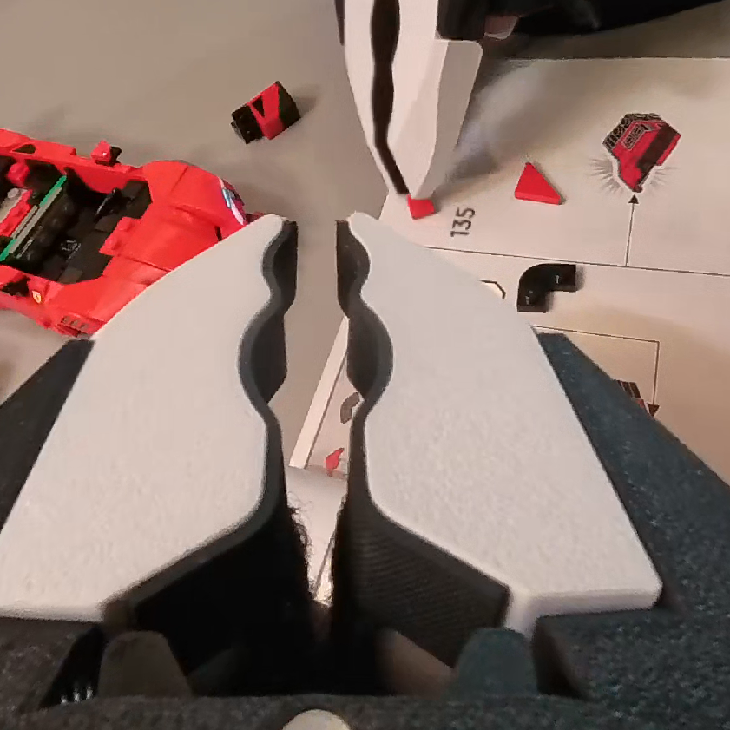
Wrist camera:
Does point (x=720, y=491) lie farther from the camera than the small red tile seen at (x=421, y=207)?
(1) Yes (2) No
2
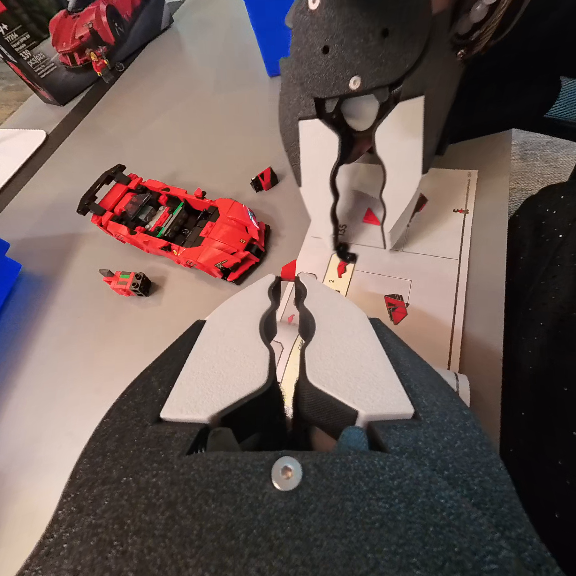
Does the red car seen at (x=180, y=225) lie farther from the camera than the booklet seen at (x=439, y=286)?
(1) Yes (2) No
1
